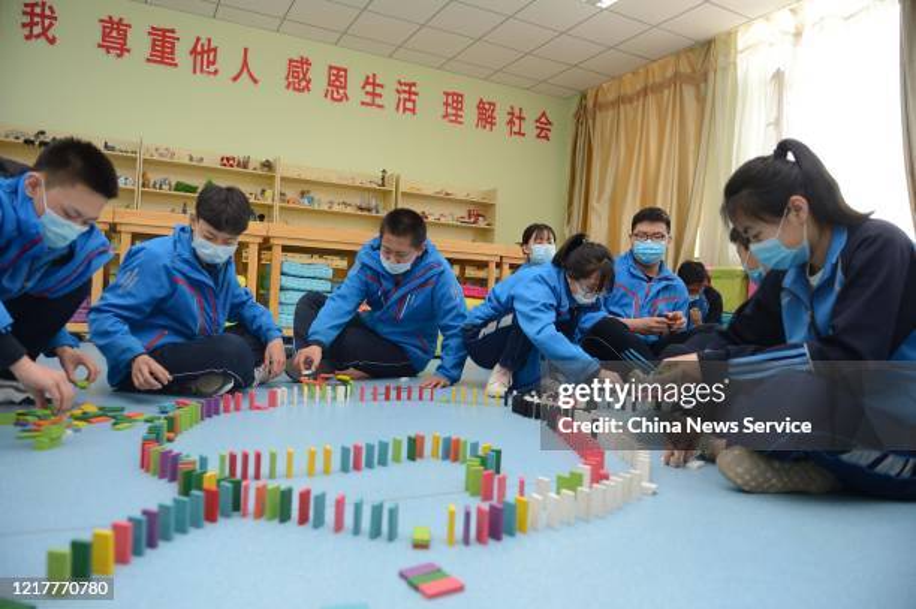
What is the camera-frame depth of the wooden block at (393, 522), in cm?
110.4
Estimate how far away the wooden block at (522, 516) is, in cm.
117.9
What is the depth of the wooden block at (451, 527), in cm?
110.7
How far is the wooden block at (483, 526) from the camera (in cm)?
112.1
